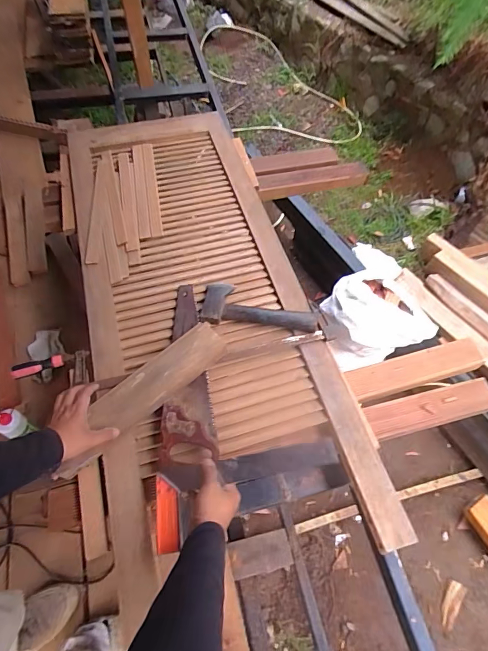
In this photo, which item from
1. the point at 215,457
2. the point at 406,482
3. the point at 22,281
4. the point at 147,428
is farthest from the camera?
the point at 406,482

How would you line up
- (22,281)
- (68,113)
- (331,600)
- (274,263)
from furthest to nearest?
(68,113) → (331,600) → (22,281) → (274,263)

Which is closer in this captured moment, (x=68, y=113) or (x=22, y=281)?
(x=22, y=281)

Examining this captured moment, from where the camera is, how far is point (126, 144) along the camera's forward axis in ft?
3.829

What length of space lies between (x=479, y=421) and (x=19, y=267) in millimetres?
2012

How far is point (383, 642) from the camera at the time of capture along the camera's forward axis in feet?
4.896

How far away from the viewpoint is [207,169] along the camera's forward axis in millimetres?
1137

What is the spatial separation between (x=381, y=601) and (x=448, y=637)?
0.264 m

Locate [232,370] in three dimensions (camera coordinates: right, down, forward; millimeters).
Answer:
(-25, 98, 818)

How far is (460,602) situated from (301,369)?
1.446m

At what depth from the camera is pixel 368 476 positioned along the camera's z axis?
2.284ft

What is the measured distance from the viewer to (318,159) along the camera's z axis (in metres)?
1.218

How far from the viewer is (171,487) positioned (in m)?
0.642

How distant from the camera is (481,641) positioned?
4.895 feet

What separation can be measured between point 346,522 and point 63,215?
1.657 meters

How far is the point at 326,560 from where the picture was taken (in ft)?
5.287

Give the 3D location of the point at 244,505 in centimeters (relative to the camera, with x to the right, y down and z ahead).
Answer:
(0.2, 35.8, 75.6)

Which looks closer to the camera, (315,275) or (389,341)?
(389,341)

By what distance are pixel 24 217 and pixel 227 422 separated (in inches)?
50.53

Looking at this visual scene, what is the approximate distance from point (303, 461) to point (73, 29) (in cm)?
235.1

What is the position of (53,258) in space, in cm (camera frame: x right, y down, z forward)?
(-72.3, -25.5, 144.6)

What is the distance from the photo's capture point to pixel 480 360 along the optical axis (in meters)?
0.888

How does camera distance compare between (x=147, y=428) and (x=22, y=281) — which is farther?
(x=22, y=281)
